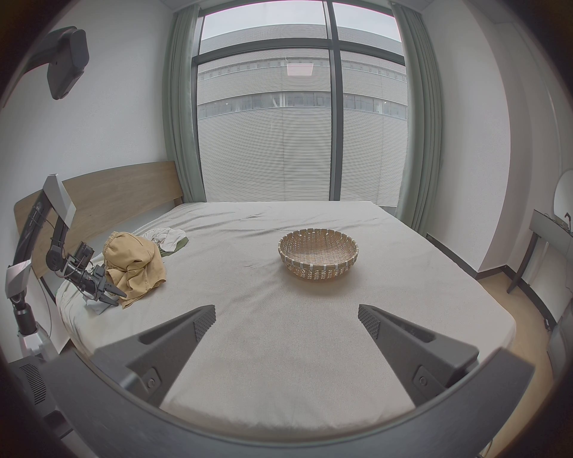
Compare the spot at (x=247, y=262) with the spot at (x=225, y=191): which one is closer to the camera?
Answer: The spot at (x=247, y=262) is nearer the lens.
depth from camera for the spot at (x=349, y=117)
A rough figure will do.
Answer: It's about 114 centimeters away.
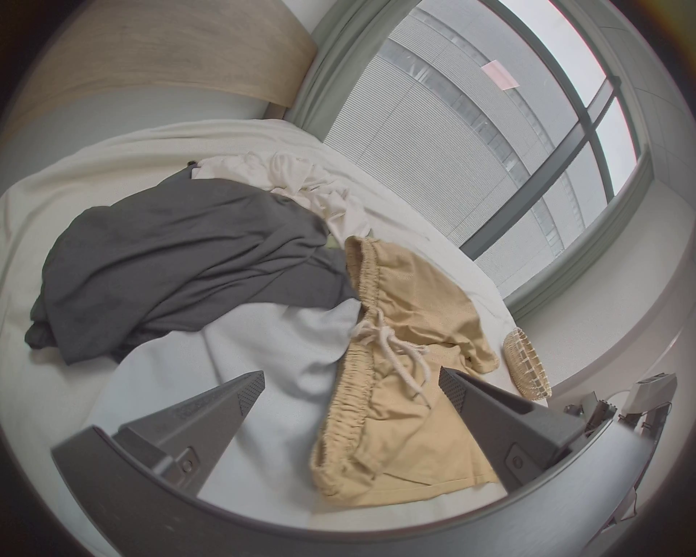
Compare the spot at (x=331, y=326) with the spot at (x=404, y=434): which one is closer to the camera?
Answer: The spot at (x=404, y=434) is nearer the lens.
depth from camera for the spot at (x=411, y=198)
A rough figure will do.
Answer: It's about 116 centimeters away.
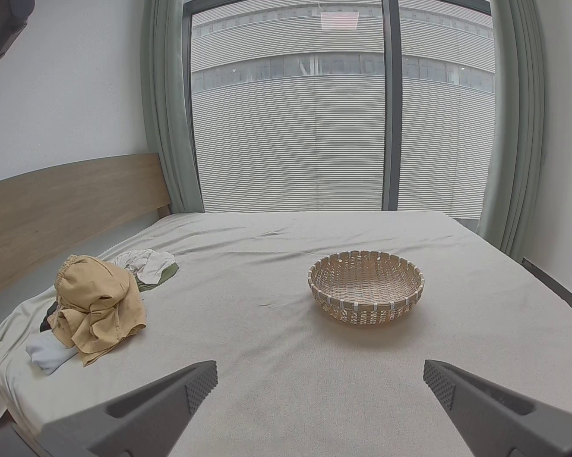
Compare the spot at (x=218, y=120) with the spot at (x=350, y=357): which one is closer to the camera?
Answer: The spot at (x=350, y=357) is nearer the lens.
depth from camera for the spot at (x=299, y=294)
A rough figure will do.
Answer: It's about 58 centimeters away.
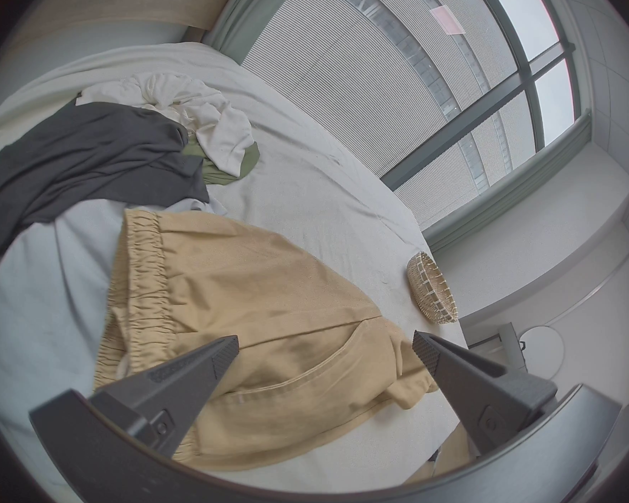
Compare the spot at (x=172, y=243) with the spot at (x=341, y=282): which one is closer to the camera?
Answer: The spot at (x=172, y=243) is nearer the lens.
depth from camera for the spot at (x=308, y=289)
A rough figure will do.
Answer: It's about 20 centimeters away.
